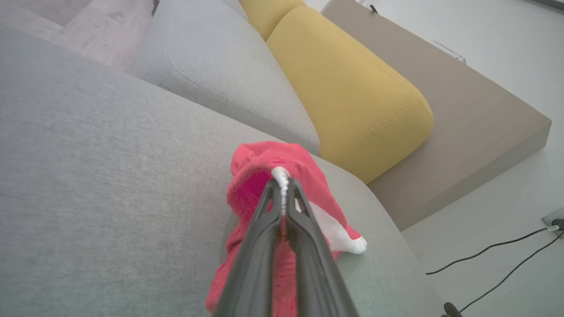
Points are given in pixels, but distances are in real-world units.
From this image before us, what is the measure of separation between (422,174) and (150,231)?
3.152 feet

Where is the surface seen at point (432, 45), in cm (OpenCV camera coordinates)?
(68.4, -56.1, 95.4)

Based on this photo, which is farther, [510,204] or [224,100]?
[510,204]

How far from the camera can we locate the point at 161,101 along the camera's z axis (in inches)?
11.02

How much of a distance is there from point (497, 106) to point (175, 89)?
3.391ft

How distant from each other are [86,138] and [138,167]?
1.78 inches

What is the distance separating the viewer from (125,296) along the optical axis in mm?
129

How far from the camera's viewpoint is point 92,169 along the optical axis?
162mm

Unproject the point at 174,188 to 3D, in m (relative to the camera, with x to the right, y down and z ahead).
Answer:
(-0.100, 0.019, 0.198)

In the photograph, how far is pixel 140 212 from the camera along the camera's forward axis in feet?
0.54

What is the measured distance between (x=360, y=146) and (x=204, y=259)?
27.20 inches

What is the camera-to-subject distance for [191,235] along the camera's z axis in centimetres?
18.1

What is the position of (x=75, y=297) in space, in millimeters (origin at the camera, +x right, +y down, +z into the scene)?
(-116, 73, 113)

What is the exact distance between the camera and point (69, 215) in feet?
0.44

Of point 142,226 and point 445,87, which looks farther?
point 445,87

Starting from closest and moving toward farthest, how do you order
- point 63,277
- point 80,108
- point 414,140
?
point 63,277 → point 80,108 → point 414,140

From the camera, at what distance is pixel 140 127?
22.0 cm

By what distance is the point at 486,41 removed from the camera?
1.01 metres

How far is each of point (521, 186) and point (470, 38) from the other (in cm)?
79.5

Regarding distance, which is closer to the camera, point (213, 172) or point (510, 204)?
point (213, 172)

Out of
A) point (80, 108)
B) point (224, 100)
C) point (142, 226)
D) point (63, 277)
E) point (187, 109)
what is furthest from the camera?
point (224, 100)

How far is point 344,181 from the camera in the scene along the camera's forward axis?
555 mm

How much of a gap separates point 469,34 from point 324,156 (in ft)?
3.58
